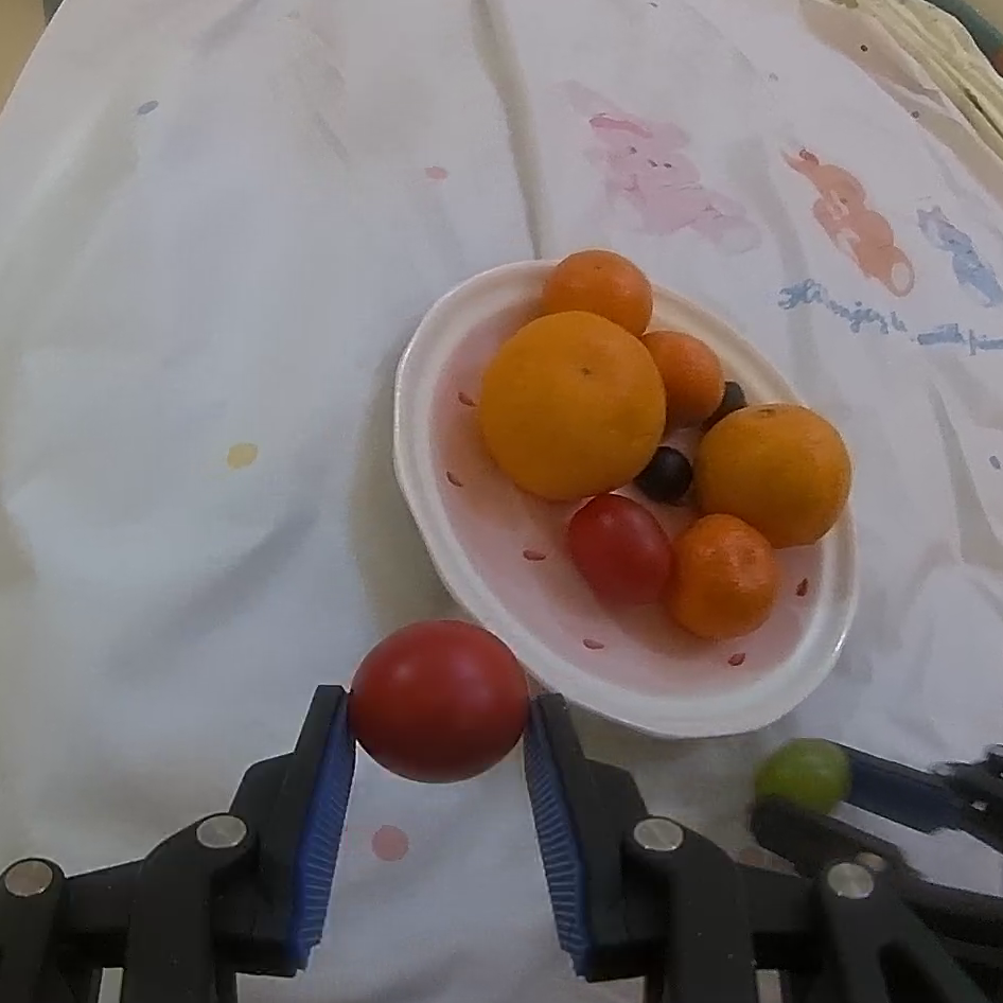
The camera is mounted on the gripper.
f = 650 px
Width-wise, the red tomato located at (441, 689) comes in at 1.2 inches.
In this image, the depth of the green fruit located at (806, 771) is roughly 6.8 inches.
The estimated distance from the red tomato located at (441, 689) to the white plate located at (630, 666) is 4.6 inches.
